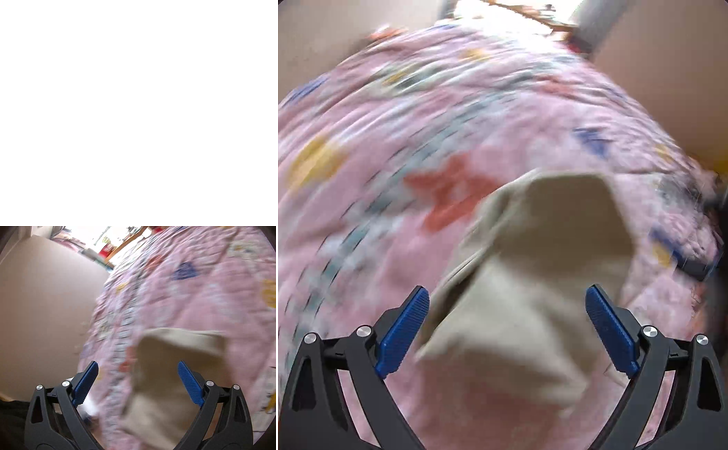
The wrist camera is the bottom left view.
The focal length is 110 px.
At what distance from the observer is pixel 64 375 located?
1.464 metres

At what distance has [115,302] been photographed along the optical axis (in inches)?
25.05

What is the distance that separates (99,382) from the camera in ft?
1.625

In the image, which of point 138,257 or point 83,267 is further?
point 83,267

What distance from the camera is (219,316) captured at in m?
0.241

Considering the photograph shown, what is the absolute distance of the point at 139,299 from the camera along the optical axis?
1.630 feet

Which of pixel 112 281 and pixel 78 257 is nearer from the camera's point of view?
pixel 112 281

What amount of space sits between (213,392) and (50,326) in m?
1.943

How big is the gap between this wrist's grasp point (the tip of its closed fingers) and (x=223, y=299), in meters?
0.325

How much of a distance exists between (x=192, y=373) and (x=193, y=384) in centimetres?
1.3

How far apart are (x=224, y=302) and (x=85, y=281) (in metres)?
2.170

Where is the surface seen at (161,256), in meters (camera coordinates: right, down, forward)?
(0.137, -0.460, 0.496)

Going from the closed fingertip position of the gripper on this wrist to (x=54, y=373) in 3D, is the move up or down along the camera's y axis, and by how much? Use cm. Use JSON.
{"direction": "down", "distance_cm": 63.2}

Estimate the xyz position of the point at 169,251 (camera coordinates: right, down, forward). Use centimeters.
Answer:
(18.2, -49.0, 46.9)

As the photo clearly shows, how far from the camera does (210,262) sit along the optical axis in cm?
29.0

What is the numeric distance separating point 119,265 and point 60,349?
158.1 centimetres

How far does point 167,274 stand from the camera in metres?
0.426

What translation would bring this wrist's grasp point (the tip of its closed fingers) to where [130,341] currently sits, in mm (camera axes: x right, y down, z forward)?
(-36, -6, 321)

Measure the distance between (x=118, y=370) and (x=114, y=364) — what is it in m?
0.042

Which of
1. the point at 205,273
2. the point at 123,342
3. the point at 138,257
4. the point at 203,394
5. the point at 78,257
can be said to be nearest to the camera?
the point at 203,394

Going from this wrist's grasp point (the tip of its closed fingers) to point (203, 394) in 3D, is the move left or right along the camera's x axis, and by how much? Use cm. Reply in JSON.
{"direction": "right", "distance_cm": 5.2}

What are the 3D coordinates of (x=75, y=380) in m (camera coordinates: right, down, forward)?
(-0.060, 0.044, 0.081)

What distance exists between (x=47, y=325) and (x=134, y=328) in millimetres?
1652

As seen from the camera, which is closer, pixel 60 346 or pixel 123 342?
pixel 123 342

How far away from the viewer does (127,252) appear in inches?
36.69

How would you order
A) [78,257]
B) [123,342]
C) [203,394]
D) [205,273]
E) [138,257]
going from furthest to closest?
[78,257] > [138,257] > [123,342] > [205,273] > [203,394]

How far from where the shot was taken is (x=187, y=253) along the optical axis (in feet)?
1.249
